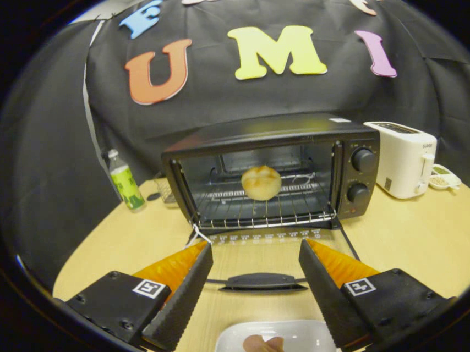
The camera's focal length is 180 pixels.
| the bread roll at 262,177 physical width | 6.4 cm |
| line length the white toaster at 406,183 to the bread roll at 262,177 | 31.2 cm |
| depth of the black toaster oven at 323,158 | 29.1 cm |
